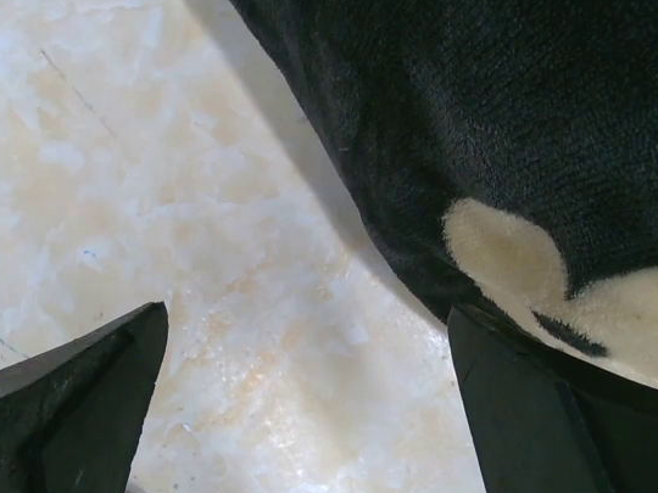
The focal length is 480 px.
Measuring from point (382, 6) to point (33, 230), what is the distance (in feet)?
0.75

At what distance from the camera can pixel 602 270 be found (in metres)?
0.11

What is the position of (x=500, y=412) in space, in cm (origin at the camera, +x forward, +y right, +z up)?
(11.0, 3.9, -3.8)

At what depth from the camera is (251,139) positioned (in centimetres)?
26.4

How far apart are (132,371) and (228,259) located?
14.2cm

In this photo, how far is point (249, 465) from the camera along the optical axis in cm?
25.3

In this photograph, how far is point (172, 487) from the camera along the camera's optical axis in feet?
0.82

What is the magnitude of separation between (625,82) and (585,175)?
2.1 centimetres

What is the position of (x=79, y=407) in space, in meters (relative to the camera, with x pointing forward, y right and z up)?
(0.093, -0.050, -0.032)

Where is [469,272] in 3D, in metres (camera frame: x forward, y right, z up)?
(0.163, 0.048, -0.009)

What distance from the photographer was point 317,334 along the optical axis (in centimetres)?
25.9

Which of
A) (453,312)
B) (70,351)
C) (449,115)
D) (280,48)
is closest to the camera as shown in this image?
(70,351)

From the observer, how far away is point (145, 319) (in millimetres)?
130

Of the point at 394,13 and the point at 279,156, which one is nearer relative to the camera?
the point at 394,13

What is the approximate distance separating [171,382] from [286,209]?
0.369ft

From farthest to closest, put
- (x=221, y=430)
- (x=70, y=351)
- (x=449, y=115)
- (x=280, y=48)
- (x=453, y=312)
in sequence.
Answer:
(x=221, y=430), (x=280, y=48), (x=453, y=312), (x=449, y=115), (x=70, y=351)

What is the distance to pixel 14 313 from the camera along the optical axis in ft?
0.83

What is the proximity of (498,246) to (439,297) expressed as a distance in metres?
0.08

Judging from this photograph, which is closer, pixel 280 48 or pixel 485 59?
pixel 485 59

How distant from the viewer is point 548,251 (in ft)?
0.41

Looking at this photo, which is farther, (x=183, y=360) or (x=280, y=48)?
(x=183, y=360)

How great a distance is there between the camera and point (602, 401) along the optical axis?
7.5cm

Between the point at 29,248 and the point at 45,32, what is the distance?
0.12m
